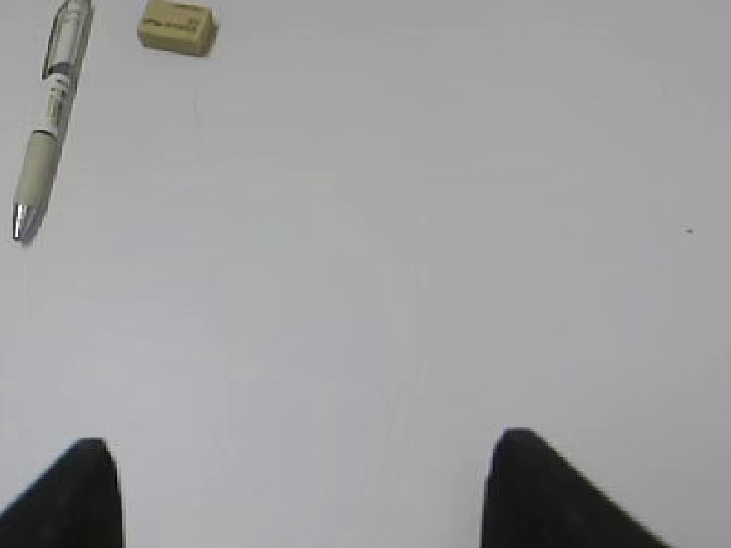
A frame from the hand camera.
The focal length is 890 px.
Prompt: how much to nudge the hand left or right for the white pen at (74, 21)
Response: Left 0.104 m.

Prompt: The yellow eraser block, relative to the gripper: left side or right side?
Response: Left.

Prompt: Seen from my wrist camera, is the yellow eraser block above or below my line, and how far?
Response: Up 0.023 m.

